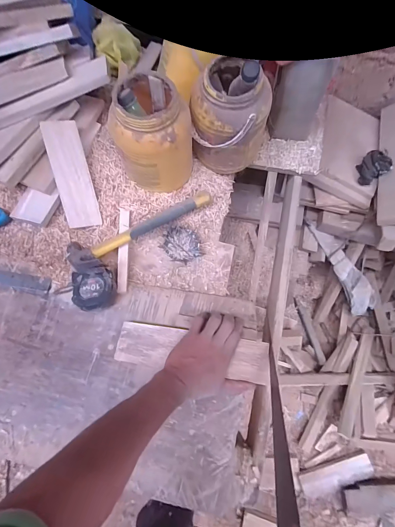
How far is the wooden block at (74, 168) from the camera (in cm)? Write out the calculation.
Endpoints: (56, 121), (86, 227)
Physical span ≈ 24.4 cm
Span in pixels = √((86 - 56)² + (227 - 121)²) = 110 px
Focal length ≈ 280 px
Depth = focal length · physical span / span in pixels = 280 · 24.4 / 110 = 62.1 cm
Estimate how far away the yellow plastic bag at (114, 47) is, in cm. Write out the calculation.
Endpoints: (95, 28), (135, 64)
Physical span ≈ 13.6 cm
Span in pixels = √((135 - 95)² + (64 - 28)²) = 54 px
Depth = focal length · physical span / span in pixels = 280 · 13.6 / 54 = 70.5 cm
